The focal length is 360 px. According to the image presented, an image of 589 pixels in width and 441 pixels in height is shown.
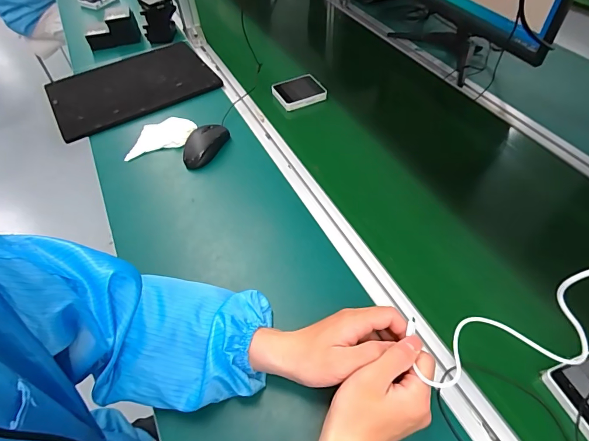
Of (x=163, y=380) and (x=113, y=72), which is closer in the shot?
(x=163, y=380)

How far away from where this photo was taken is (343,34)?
1.082m

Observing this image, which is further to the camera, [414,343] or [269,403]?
[269,403]

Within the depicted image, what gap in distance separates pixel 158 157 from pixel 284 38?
87.8 centimetres

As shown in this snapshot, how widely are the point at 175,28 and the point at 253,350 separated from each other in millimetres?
980

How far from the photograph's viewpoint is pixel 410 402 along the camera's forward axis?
33.2 cm

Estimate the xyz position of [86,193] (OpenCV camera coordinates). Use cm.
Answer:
(-122.9, -16.0, 214.6)

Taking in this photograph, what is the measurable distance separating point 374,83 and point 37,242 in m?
0.988

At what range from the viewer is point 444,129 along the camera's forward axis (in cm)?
88.1

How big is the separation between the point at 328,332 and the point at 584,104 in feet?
2.663

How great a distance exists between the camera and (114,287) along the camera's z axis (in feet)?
1.345

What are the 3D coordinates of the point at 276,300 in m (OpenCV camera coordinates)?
(-0.026, 0.112, 0.512)

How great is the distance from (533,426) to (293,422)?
262mm

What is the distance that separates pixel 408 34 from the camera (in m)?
0.954

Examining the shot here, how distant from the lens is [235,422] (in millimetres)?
408

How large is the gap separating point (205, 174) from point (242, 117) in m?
0.173

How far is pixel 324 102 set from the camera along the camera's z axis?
0.796 meters

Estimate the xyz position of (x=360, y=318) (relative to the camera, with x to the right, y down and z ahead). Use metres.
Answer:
(0.071, 0.105, 0.392)

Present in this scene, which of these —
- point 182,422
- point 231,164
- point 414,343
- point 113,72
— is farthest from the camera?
point 113,72

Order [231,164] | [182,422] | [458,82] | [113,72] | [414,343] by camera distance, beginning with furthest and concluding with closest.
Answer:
1. [113,72]
2. [458,82]
3. [231,164]
4. [182,422]
5. [414,343]

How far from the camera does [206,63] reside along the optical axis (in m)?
0.924

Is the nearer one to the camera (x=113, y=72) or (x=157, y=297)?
(x=157, y=297)

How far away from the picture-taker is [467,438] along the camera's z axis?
38.6 cm
